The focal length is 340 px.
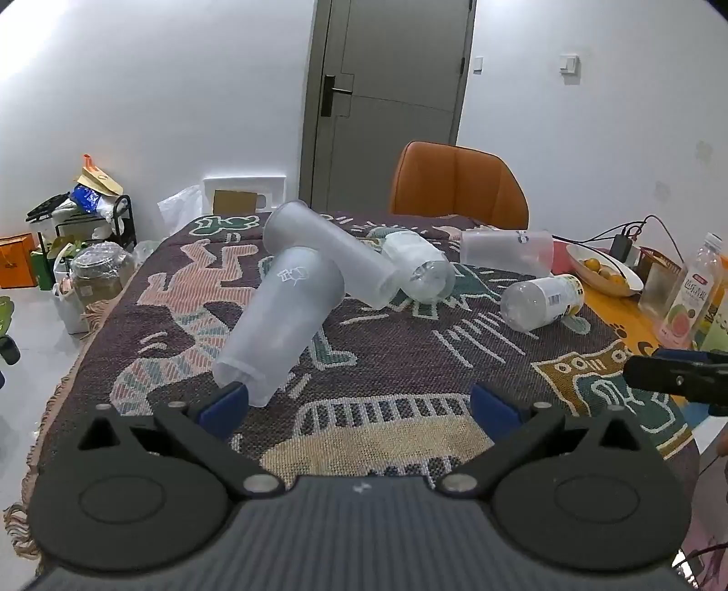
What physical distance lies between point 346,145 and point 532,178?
957 millimetres

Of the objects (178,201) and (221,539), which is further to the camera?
(178,201)

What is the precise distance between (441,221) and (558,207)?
28.01 inches

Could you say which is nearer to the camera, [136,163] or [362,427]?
[362,427]

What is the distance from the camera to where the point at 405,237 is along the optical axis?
16.85 inches

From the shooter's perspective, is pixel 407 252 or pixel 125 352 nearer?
pixel 125 352

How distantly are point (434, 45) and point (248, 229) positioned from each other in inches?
64.56

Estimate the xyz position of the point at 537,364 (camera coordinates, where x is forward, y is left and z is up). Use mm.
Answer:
(335, -197, -68)

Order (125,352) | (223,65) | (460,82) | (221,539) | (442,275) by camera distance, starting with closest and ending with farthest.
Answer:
(221,539) → (125,352) → (442,275) → (223,65) → (460,82)

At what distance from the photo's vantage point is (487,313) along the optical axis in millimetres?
411

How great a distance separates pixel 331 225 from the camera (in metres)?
0.413

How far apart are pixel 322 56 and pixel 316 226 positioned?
4.873ft

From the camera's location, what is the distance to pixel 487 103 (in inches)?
54.74

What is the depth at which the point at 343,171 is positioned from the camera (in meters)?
1.730

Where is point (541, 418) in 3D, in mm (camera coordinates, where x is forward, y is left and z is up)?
(82, -51, -32)

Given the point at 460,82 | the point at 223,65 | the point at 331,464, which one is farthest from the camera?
the point at 460,82

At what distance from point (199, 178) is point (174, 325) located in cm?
156.0

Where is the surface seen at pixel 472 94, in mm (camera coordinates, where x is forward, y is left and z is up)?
(1507, -607, 1137)

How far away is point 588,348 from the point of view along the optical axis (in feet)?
1.205

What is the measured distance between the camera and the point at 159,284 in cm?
37.7

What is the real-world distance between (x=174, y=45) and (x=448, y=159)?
147.3 centimetres

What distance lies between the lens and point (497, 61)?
1.239 metres

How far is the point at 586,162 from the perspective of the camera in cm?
90.4
